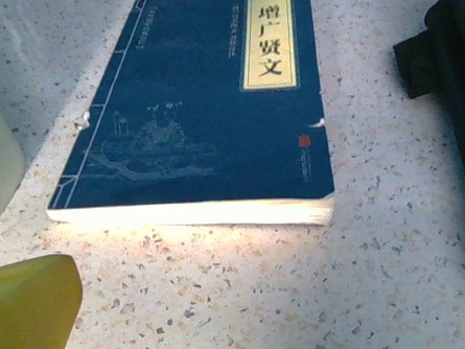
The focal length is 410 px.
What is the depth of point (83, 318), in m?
0.160
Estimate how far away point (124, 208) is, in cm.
18.3
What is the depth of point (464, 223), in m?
0.195
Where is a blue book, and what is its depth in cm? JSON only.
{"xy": [203, 132], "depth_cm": 21.0}
